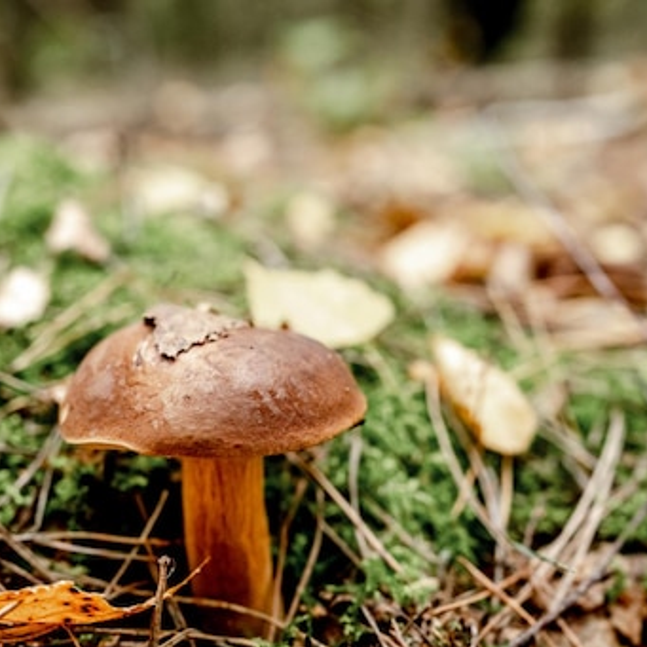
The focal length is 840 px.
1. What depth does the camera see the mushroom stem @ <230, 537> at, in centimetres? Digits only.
18.6
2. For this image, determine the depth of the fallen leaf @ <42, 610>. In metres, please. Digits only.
0.163
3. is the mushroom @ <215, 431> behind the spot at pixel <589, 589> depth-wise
No.
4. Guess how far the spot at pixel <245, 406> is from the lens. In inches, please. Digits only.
6.3
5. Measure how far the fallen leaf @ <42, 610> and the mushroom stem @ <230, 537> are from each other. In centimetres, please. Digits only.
4.3
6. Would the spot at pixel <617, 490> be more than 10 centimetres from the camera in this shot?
Yes.
